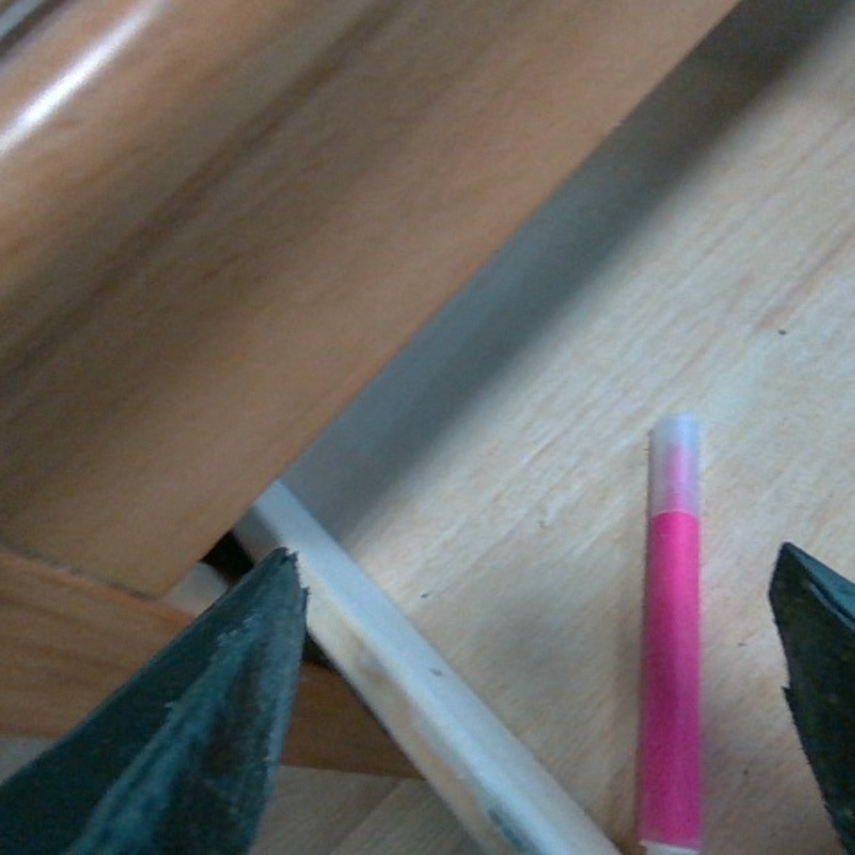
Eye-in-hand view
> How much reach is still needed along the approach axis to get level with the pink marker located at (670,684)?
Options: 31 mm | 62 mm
62 mm
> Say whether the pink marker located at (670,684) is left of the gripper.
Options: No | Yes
No
